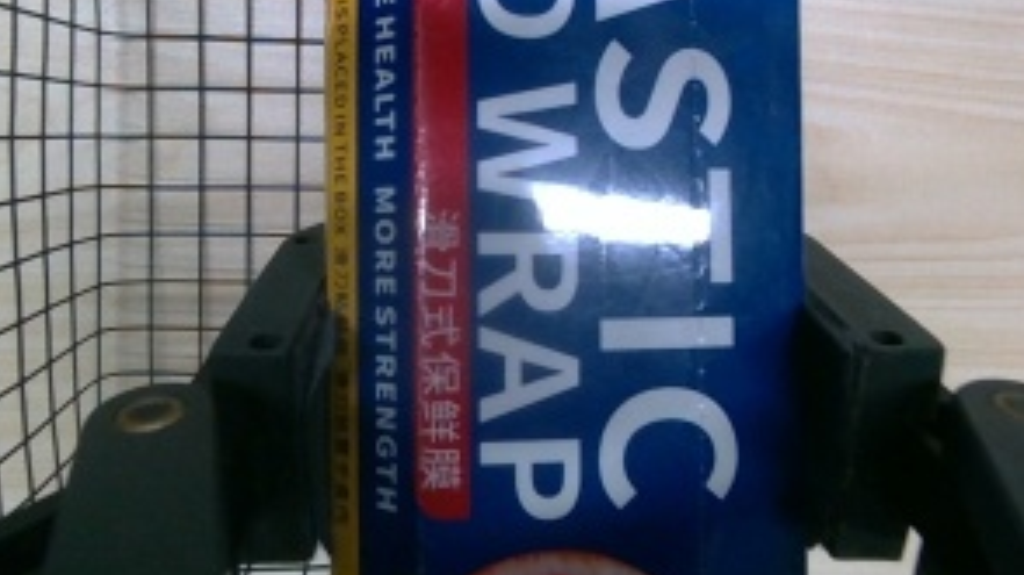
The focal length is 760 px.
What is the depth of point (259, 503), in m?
0.073
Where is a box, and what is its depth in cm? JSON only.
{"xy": [565, 231], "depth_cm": 7.5}
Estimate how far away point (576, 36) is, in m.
0.076
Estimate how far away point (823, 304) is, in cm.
7.8
